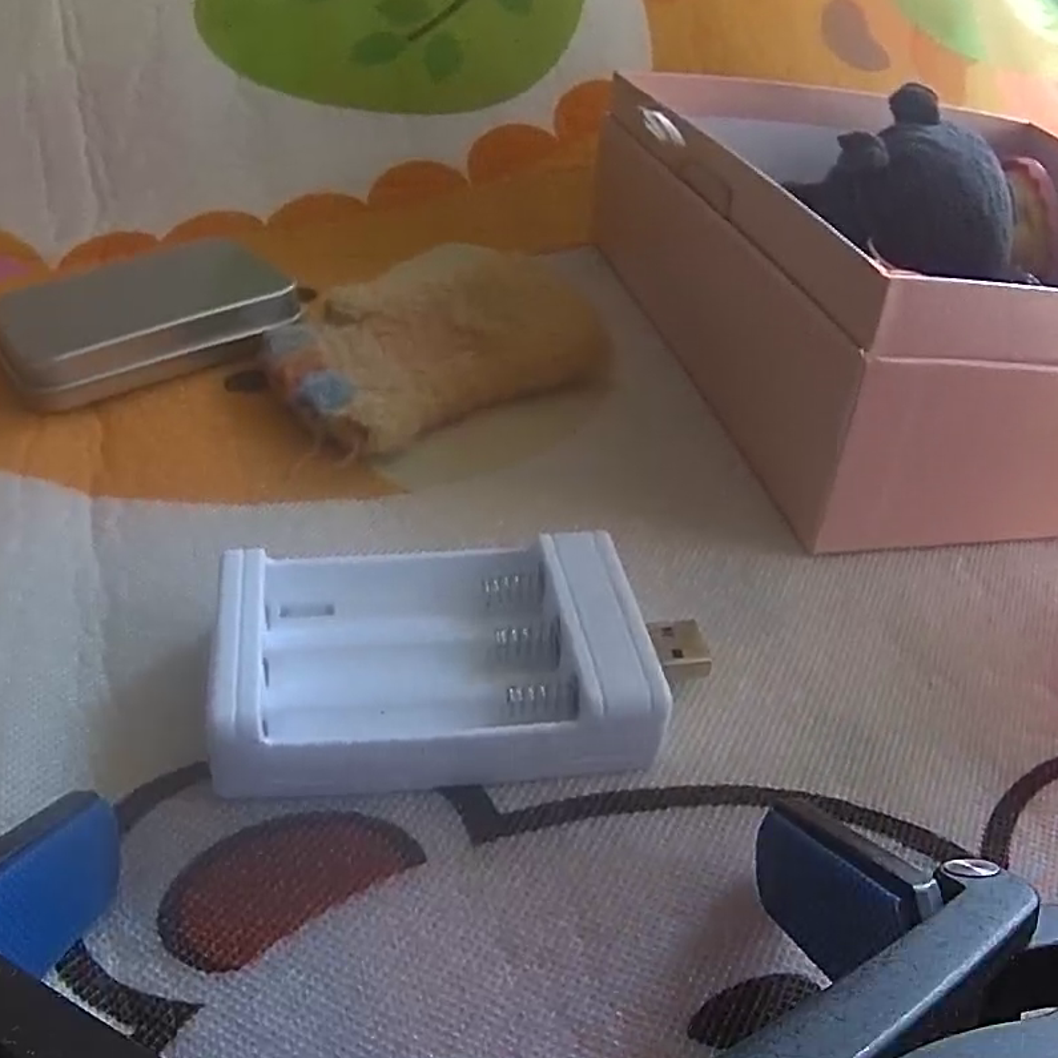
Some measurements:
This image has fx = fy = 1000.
If the image is cropped to the columns between its right edge and the white battery charger at (437,674)'s center, is the black plush toy at (926,194)'s center inside the crop? Return JSON.
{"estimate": "yes"}
Suppose a depth sensor's output is colored so far things are bright and near things are dark. Which of the white battery charger at (437,674) or the black plush toy at (926,194) shows up darker? Return JSON.
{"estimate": "the white battery charger"}
With depth measured from the camera, does `depth(the white battery charger at (437,674)) > depth(the black plush toy at (926,194))` hold? Return JSON.
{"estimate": "no"}
